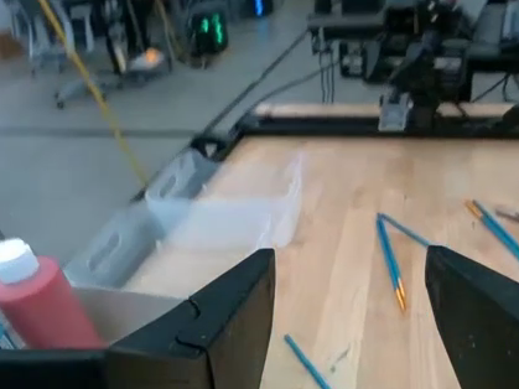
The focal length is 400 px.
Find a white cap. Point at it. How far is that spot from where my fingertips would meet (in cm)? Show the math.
Where the fingertips would meet: pixel (347, 260), depth ≈ 11.0 cm
White cap: pixel (11, 258), depth ≈ 30.2 cm
Forward = object depth - fingertip depth = 30.2 - 11.0 = 19.2 cm
Right of the fingertips ≈ -23.7 cm
Down from the fingertips ≈ 3.3 cm
Distance = √(forward² + right² + down²) = √(19.2² + (-23.7)² + 3.3²) = 30.7 cm
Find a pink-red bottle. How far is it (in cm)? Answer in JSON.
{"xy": [32, 295], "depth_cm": 30.9}
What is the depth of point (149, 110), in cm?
360.9
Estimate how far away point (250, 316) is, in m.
0.079
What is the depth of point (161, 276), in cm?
51.0
